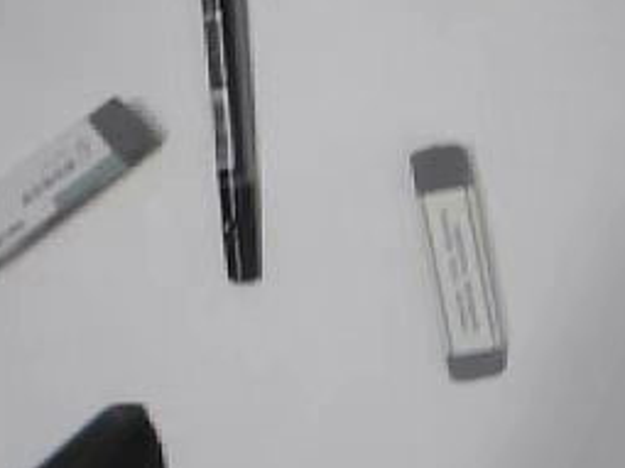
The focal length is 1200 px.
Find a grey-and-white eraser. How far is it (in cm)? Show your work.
Position in the image: (444, 170)
Edges: (440, 145), (482, 377)
Apparent span = sqrt((482 - 440)^2 + (377 - 145)^2) = 236 px
Real span: about 6.3 cm
Distance from the camera = focal length * real span / apparent span = 1200 * 6.3 / 236 = 32.0 cm
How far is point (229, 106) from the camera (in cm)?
31.4
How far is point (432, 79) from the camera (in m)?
0.323
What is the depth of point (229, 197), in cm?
31.5
